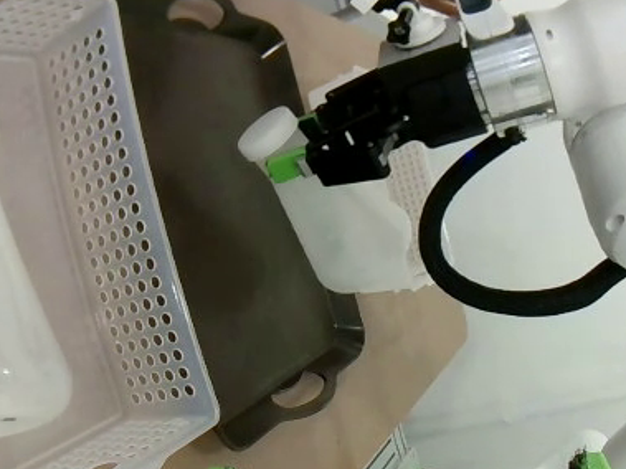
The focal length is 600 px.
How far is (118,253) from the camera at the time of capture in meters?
0.378

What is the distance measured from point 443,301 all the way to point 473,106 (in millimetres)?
678

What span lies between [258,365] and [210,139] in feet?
0.689

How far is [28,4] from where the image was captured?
317 mm

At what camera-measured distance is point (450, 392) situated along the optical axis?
84.35 inches

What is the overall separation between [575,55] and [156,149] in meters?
0.326

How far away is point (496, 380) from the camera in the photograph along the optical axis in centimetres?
206.2

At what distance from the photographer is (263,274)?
56.8cm

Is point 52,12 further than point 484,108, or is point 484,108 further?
point 484,108

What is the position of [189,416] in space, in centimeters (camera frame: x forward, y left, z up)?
(36.4, 8.1, -11.4)

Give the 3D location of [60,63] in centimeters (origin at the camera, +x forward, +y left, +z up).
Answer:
(37.5, 17.3, 11.8)

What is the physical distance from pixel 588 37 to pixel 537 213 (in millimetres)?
1506

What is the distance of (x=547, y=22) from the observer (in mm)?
369

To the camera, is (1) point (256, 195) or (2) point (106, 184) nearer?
(2) point (106, 184)

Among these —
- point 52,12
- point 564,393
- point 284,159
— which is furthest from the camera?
point 564,393

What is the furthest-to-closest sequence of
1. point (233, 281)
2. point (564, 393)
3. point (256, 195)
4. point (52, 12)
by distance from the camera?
point (564, 393)
point (256, 195)
point (233, 281)
point (52, 12)

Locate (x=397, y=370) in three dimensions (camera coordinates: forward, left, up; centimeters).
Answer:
(79.5, -11.3, -18.5)

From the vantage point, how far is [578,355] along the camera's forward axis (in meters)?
1.924

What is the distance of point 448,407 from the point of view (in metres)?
2.160

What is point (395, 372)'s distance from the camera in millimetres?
795

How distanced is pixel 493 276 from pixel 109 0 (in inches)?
67.77

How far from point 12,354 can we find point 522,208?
1.732m

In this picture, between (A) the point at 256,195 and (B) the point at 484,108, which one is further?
(A) the point at 256,195
